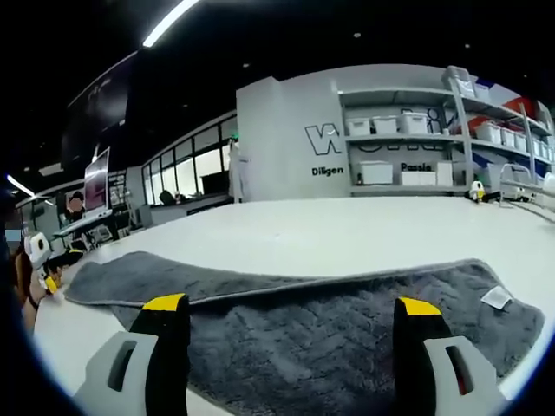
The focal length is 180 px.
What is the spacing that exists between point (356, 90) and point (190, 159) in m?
4.443

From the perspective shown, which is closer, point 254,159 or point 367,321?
point 367,321

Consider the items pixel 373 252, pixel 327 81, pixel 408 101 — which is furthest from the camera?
pixel 327 81

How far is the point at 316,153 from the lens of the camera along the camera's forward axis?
100.46 inches

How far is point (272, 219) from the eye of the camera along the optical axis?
0.606 m

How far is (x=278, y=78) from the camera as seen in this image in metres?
2.431

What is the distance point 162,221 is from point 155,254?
2.654m

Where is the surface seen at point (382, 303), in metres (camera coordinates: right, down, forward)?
(0.087, 0.080, 0.139)

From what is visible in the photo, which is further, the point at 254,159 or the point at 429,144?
the point at 254,159

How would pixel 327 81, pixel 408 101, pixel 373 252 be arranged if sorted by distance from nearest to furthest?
pixel 373 252
pixel 408 101
pixel 327 81

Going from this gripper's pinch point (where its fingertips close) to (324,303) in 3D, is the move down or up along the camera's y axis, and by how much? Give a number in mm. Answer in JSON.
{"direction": "down", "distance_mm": 25}

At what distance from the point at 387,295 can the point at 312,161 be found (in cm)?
262.4

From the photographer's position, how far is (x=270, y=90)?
8.005 ft

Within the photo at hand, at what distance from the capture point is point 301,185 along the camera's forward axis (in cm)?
275.6

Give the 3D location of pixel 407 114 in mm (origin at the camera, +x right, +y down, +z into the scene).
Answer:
(1255, -1078, 1417)

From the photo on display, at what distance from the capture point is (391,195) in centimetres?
218.6

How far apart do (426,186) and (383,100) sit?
1215 mm

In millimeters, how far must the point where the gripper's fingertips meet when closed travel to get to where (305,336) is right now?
39

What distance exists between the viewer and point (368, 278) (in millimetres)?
171

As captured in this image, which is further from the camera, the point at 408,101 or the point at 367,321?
the point at 408,101

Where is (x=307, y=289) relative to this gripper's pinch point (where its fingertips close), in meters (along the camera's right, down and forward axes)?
(0.008, 0.017, 0.046)

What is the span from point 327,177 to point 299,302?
2.561 m

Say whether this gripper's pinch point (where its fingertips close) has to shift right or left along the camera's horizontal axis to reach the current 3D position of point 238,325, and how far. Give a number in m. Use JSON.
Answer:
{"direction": "left", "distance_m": 0.054}

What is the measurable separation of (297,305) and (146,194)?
822.1 centimetres

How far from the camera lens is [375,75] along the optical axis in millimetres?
1887

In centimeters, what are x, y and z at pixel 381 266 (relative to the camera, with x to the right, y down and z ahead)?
(13.0, 7.0, 22.8)

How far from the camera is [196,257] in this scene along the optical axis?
0.332 meters
